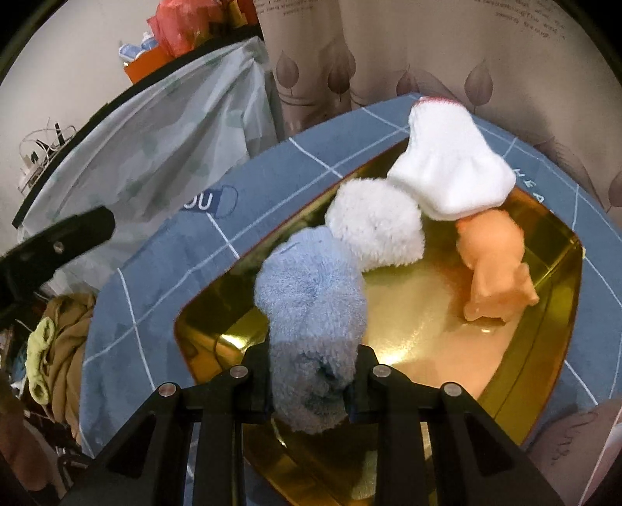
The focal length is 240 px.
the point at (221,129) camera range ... 52 cm
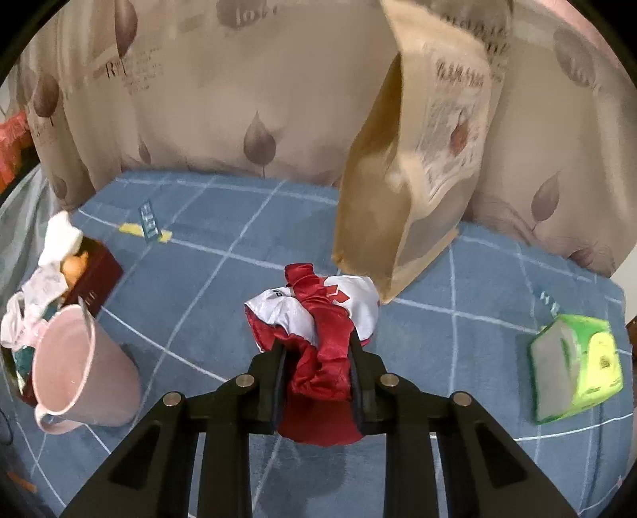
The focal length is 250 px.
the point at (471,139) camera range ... 18 cm
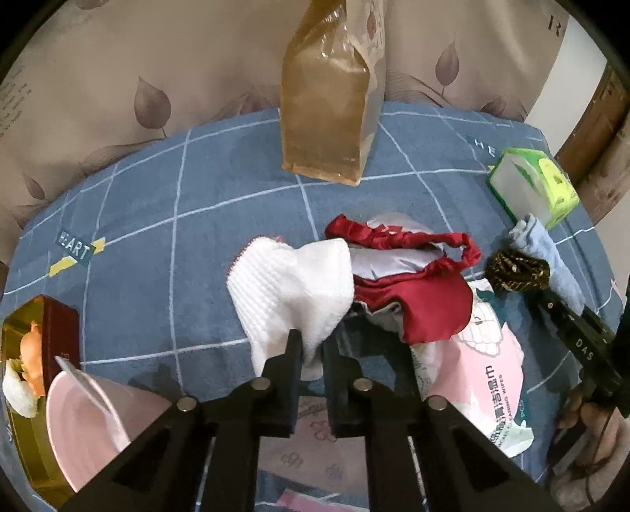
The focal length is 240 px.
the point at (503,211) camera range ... 21 cm
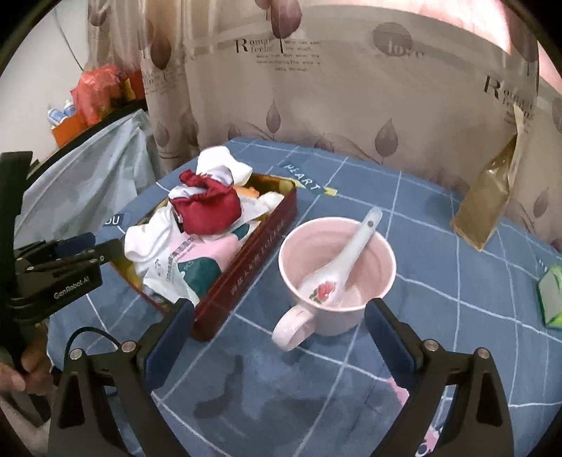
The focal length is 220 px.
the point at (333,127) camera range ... 43 cm
